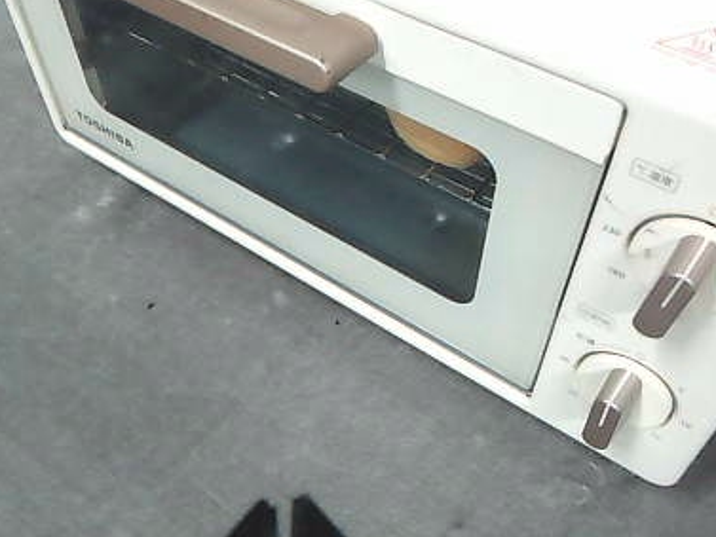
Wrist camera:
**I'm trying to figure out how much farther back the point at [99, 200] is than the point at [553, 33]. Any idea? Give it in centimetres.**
about 23.5 centimetres

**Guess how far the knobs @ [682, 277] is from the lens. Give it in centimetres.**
about 25.0 centimetres

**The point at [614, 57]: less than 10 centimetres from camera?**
nope

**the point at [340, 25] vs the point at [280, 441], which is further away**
the point at [280, 441]

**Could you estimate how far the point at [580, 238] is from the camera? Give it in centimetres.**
about 28.9 centimetres

